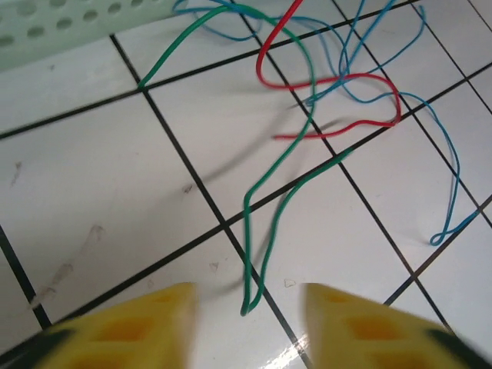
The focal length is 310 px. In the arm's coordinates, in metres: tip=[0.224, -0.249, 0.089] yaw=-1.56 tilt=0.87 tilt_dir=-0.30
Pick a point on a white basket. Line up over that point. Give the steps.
White basket: pixel (38, 28)
Spot straight below the gripper: (198, 296)
Error right in the image ≈ -0.096 m
Error up in the image ≈ 0.128 m
Image right, in the arm's axes = (cos(yaw), sin(yaw)) = (cos(-1.56), sin(-1.56)) = (0.011, -1.000)
Image up, in the arm's axes = (-sin(yaw), cos(yaw)) = (1.000, 0.011)
Move = error right * image right + error up * image up = -0.096 * (0.011, -1.000) + 0.128 * (1.000, 0.011) = (0.127, 0.097) m
Goal = tip + move = (0.224, -0.249) + (0.127, 0.097) = (0.351, -0.152) m
Length of the move = sqrt(0.127^2 + 0.097^2) = 0.160 m
Already lined up (within 0.02 m)? 0.160 >= 0.02, so no
